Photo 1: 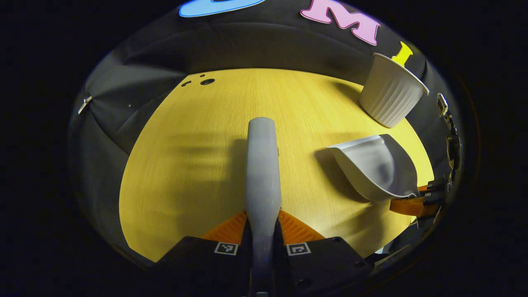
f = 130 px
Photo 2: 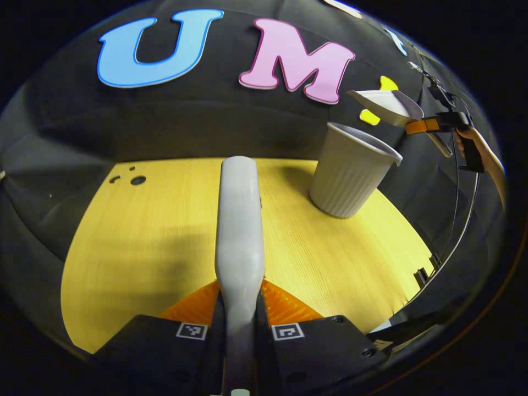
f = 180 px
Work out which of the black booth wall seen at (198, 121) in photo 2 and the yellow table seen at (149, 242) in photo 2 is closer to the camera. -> The yellow table.
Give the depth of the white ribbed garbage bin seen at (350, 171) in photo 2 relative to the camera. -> 39.2 centimetres.
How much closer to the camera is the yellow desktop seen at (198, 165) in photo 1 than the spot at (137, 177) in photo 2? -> 21.9 centimetres.
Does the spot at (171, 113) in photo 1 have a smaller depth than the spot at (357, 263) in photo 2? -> Yes.
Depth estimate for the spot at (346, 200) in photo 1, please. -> 17.5 centimetres.
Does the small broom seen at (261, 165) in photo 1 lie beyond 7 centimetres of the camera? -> Yes.
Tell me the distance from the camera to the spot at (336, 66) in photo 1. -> 40.0 centimetres.
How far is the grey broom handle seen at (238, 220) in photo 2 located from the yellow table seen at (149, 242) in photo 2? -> 27.2 centimetres.
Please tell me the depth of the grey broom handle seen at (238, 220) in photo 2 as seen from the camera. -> 11.9 centimetres.
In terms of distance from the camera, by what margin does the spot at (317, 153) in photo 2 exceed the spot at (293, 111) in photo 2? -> 18.3 centimetres.
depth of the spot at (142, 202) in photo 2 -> 35.5 centimetres.
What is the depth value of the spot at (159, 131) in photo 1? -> 24.4 centimetres.
